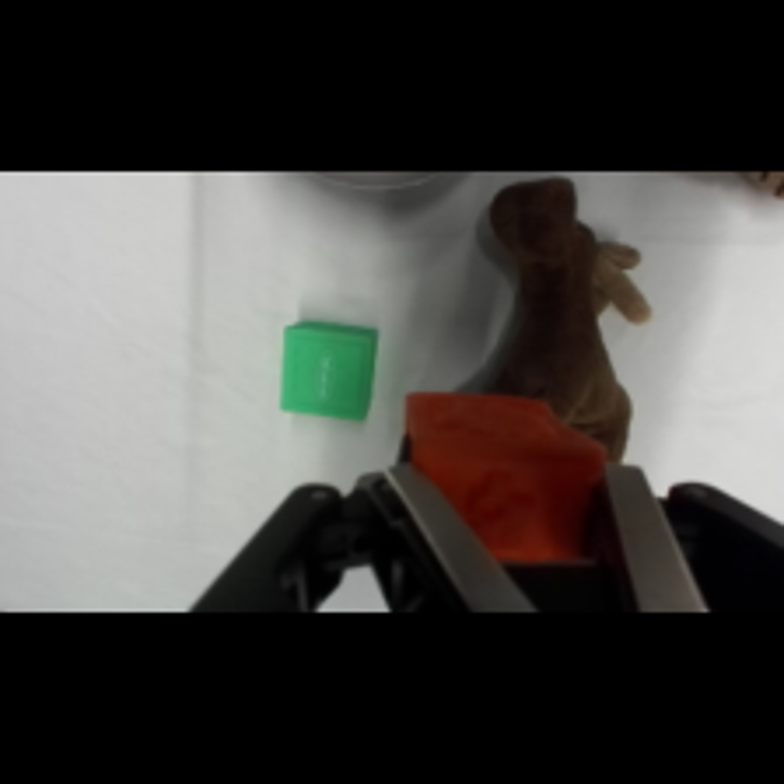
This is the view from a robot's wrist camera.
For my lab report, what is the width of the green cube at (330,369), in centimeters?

Something like 5.3 cm.

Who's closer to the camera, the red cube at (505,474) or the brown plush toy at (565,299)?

The red cube is in front.

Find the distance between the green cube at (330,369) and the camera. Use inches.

Around 10.3 in.

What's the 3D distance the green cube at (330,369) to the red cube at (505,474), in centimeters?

16.9 cm or so.

